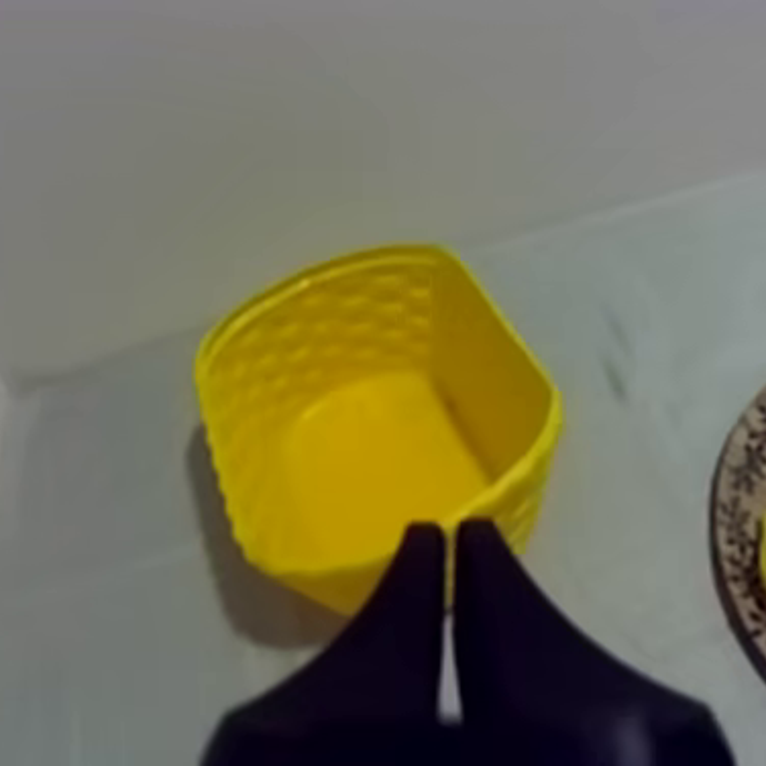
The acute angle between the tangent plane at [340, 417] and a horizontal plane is 6 deg.
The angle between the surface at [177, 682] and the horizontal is 0 deg.
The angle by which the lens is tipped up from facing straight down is 43 deg.
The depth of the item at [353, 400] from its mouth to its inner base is 11cm.
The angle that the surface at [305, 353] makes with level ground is 83 deg.
